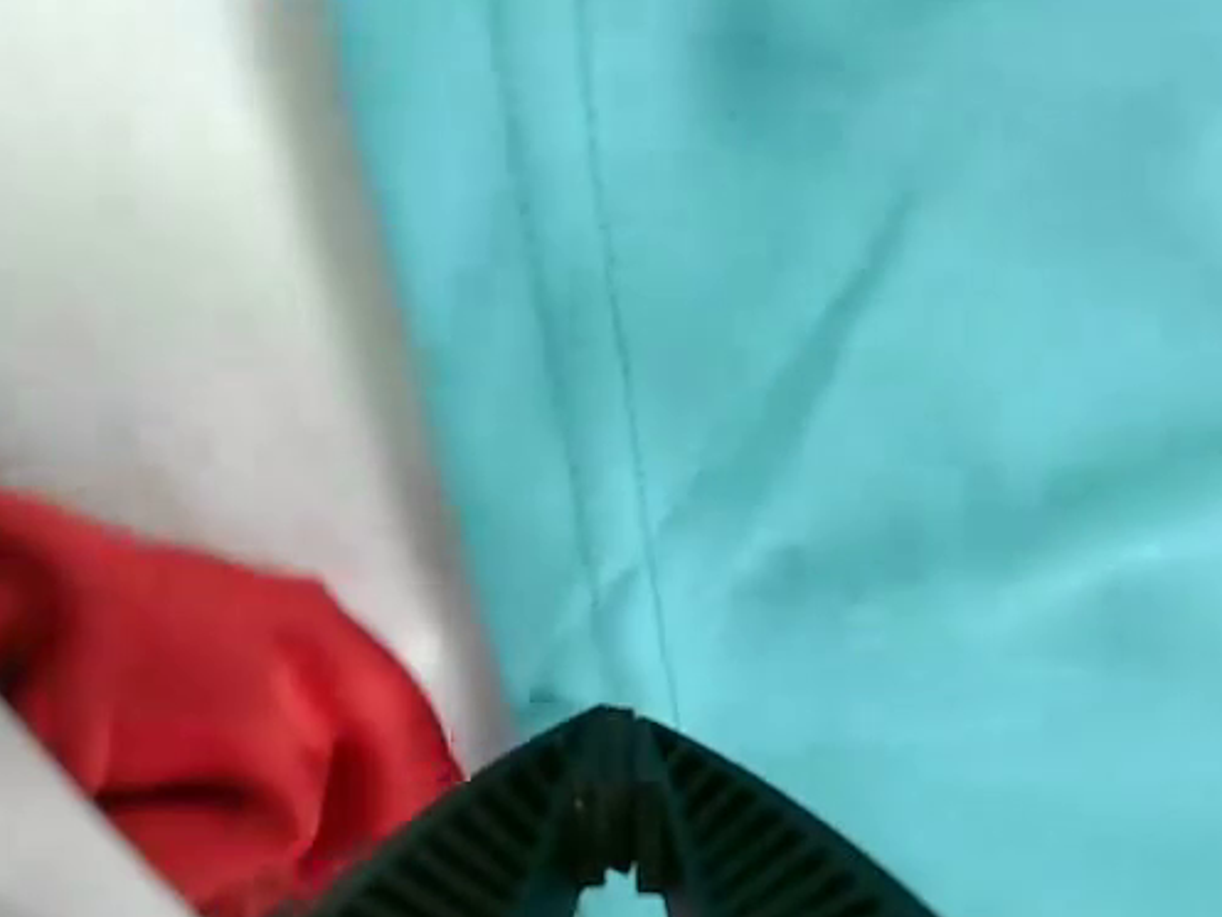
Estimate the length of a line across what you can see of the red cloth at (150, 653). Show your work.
Physical size ≈ 3.1 cm
Endpoints: (46, 748), (245, 567)
Apparent size = sqrt((245 - 46)^2 + (748 - 567)^2) = 269 px
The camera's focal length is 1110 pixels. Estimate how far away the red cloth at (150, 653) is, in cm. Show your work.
Depth = focal length * physical size / apparent size = 1110 * 3.1 / 269 = 12.8 cm
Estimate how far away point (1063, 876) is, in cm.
17.3
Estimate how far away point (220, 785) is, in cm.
13.1
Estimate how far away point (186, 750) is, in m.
0.127
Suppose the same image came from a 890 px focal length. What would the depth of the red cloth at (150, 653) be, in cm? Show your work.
Depth = focal length * physical size / apparent size = 890 * 3.1 / 269 = 10.3 cm
